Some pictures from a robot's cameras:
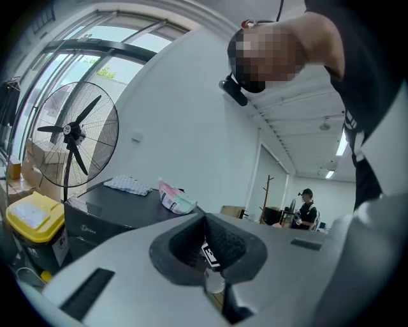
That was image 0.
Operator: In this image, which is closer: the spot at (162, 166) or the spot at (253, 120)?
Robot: The spot at (162, 166)
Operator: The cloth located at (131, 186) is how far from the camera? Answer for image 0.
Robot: 1.6 feet
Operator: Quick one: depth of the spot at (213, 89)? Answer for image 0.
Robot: 4.7 feet
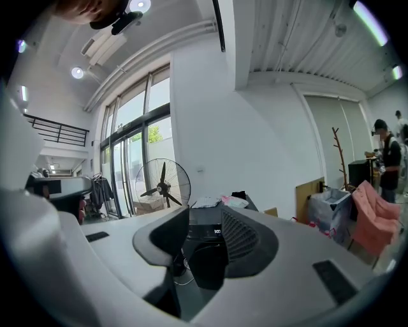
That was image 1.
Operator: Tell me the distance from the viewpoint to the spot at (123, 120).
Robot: 9.7 feet
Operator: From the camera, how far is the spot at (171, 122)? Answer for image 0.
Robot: 3.8 feet
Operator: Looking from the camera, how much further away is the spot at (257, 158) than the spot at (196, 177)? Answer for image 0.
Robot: 2.3 feet
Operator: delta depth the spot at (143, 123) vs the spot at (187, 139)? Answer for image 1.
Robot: 2.3 feet
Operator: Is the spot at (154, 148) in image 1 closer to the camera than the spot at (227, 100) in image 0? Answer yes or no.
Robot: No
